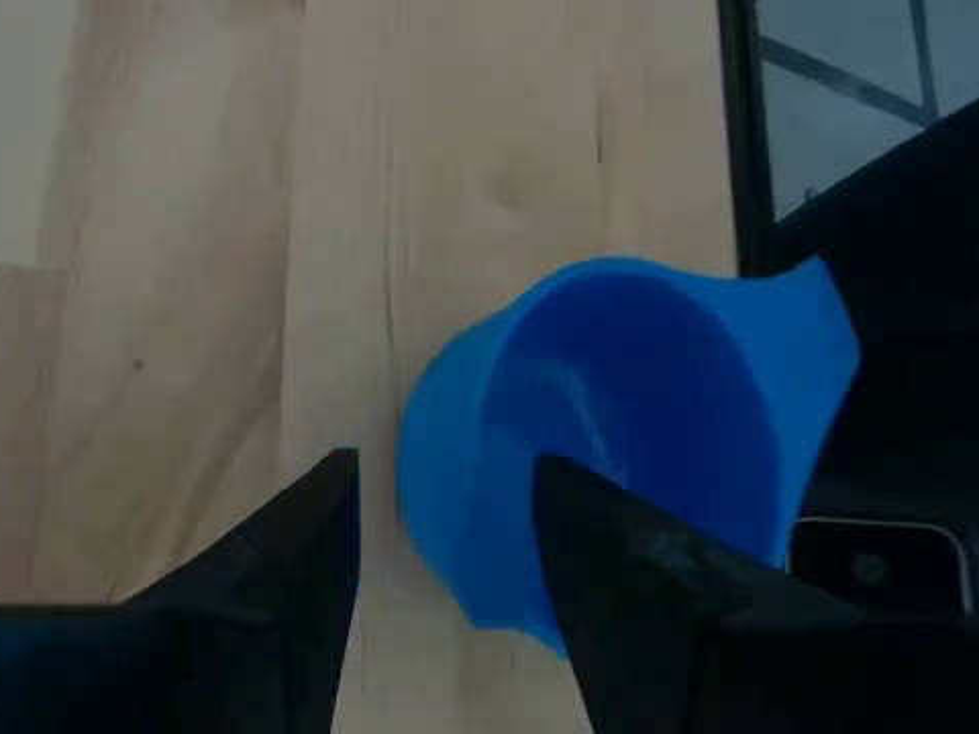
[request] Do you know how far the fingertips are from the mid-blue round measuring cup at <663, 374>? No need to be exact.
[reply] Around 7 cm
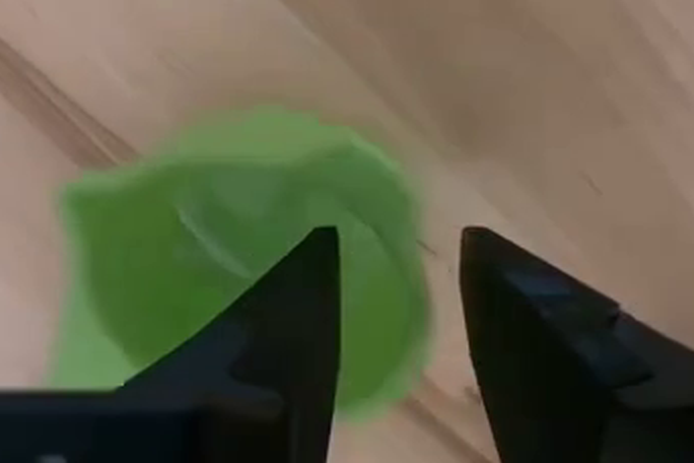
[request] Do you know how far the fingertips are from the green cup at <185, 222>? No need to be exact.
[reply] Around 5 cm
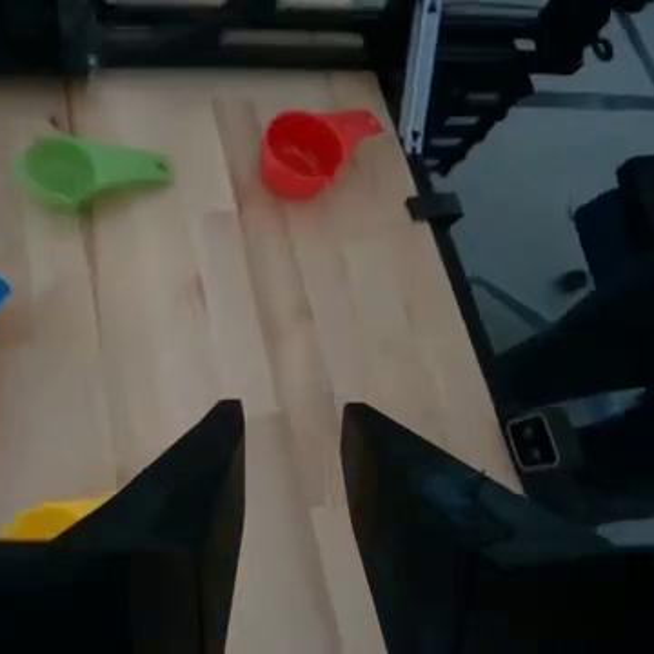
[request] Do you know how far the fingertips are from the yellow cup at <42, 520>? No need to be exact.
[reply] Around 33 cm
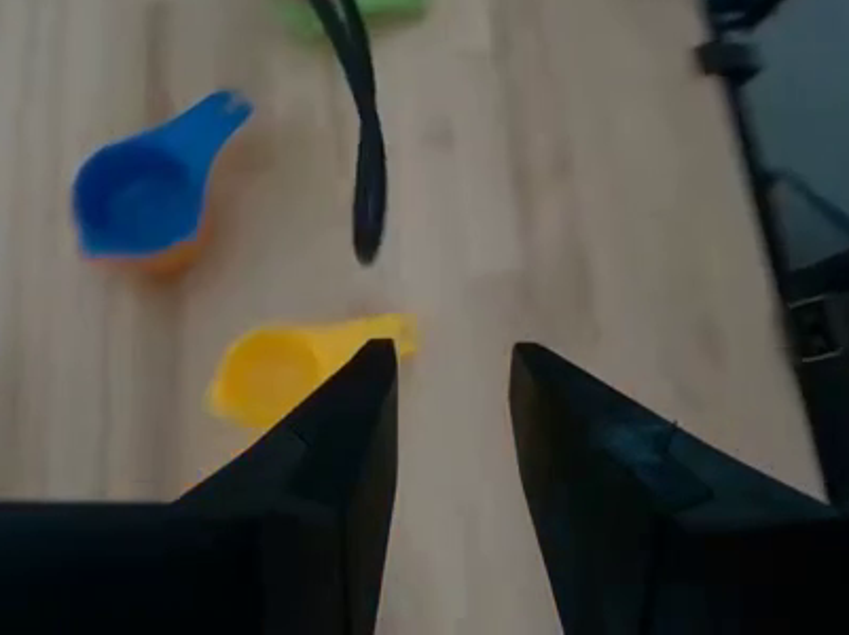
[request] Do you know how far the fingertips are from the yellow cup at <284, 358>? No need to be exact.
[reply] Around 36 cm
